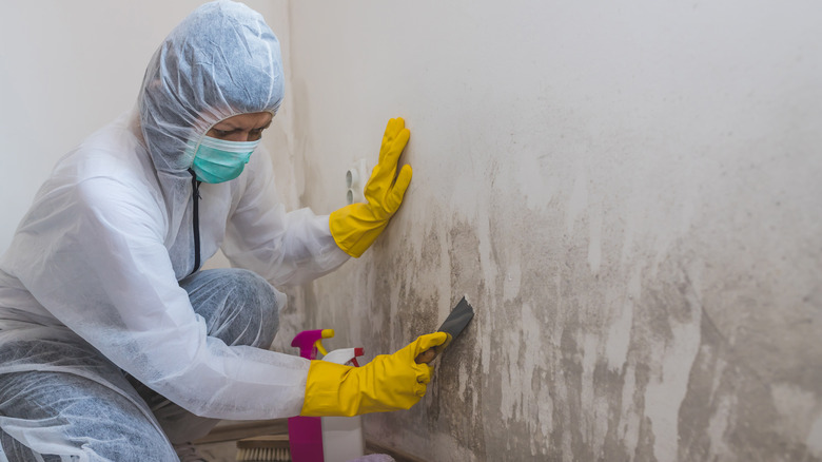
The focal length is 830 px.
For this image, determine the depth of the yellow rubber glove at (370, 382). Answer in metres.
Roughly 1.28 m
